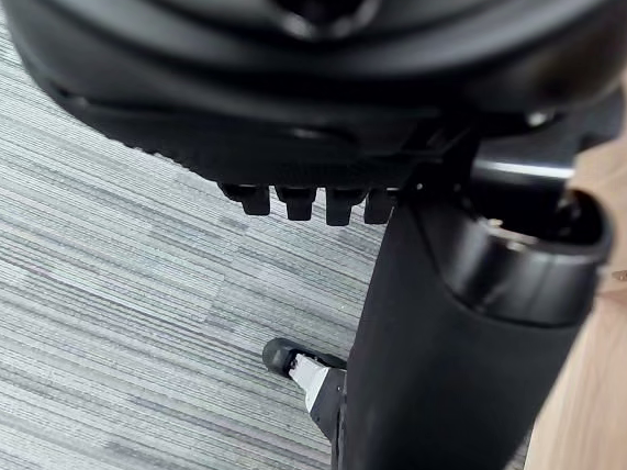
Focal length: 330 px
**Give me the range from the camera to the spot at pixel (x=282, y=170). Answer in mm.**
66 mm

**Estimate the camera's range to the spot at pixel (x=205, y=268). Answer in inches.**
22.2 in

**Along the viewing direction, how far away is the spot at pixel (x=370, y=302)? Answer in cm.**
7.3 cm

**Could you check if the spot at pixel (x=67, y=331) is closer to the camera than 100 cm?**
yep

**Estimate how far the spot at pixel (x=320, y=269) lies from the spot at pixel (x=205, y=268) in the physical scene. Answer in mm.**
197 mm

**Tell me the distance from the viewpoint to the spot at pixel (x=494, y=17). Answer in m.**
0.036 m

